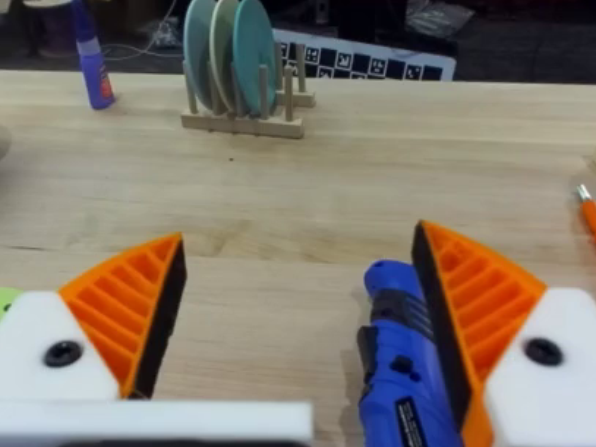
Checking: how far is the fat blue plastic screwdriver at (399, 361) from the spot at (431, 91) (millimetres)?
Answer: ~417 mm
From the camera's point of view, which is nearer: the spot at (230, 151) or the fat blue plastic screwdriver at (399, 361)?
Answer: Pretty sure it's the fat blue plastic screwdriver at (399, 361).
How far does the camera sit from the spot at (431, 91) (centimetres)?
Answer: 62.5 cm from the camera.
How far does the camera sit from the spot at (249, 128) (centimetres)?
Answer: Estimated at 54.7 cm.
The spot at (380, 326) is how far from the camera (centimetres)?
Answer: Maybe 32.3 cm.
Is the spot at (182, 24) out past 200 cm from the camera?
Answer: Yes
